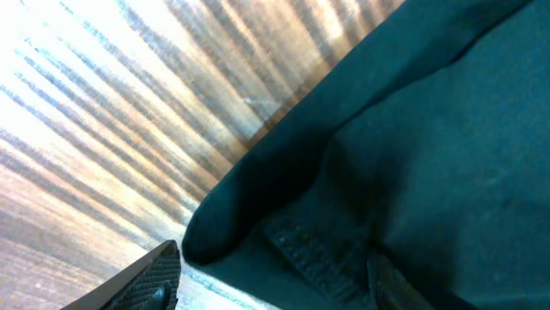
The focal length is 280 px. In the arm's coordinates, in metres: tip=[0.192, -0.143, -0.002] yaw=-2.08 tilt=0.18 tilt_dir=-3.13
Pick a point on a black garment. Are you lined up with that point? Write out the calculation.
Black garment: pixel (400, 166)
Going straight down, the gripper lands at: (273, 254)
Gap right in the picture ≈ 0.038 m
Gap up in the picture ≈ 0.033 m
Picture right, in the arm's axes = (cos(yaw), sin(yaw)) = (cos(-2.08), sin(-2.08)) = (-0.487, -0.873)
Picture up, in the arm's axes = (-sin(yaw), cos(yaw)) = (0.873, -0.487)
Move = gap right × picture right + gap up × picture up = 0.038 × (-0.487, -0.873) + 0.033 × (0.873, -0.487) = (0.010, -0.049) m
New position = tip + move = (0.192, -0.143) + (0.010, -0.049) = (0.202, -0.192) m
Length of the move = √(0.010² + (-0.049)²) = 0.050 m
Lined up (within 0.02 m)? 0.050 ≥ 0.02, so no
